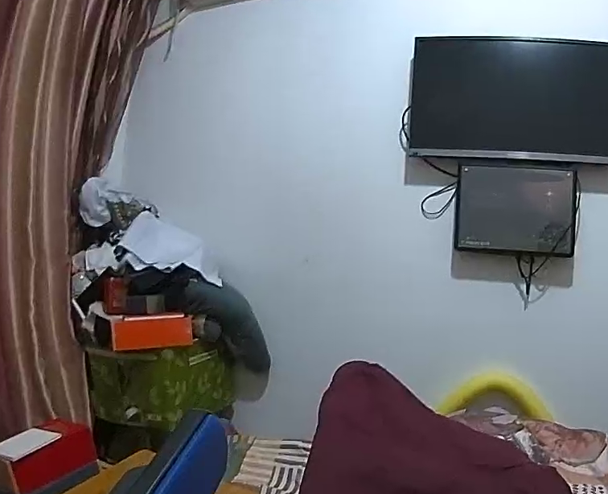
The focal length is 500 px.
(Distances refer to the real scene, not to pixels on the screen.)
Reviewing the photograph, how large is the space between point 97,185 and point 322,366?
3.797 ft

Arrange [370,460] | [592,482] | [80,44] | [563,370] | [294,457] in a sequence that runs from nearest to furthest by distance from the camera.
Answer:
[370,460], [592,482], [294,457], [563,370], [80,44]

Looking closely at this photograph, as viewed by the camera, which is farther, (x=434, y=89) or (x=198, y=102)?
(x=198, y=102)

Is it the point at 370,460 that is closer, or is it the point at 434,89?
the point at 370,460

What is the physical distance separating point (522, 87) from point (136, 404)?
164.2cm

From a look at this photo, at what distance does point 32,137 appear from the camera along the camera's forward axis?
1.551 meters

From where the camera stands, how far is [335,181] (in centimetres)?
176.1

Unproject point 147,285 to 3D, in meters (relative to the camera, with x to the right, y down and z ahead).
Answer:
(-0.517, 0.115, 1.565)

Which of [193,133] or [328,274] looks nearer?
[328,274]

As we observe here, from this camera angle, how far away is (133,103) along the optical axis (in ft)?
7.069

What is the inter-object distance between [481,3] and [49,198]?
1.686 meters

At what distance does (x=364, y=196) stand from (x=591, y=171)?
78.4 centimetres

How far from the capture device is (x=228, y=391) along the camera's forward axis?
1833 mm

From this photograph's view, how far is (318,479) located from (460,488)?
0.446ft

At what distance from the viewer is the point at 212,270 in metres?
1.746

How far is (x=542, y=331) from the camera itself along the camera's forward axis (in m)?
1.478

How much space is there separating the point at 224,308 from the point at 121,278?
1.228 ft

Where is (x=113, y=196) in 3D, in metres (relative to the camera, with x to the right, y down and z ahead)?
(-0.805, -0.213, 1.964)

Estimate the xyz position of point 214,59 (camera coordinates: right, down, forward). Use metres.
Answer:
(-0.411, -0.784, 1.988)

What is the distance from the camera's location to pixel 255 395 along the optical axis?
6.170 feet

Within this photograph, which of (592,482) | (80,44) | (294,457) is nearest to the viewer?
(592,482)

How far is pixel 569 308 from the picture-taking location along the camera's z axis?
1443 millimetres

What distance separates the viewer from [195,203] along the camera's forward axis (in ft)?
6.534
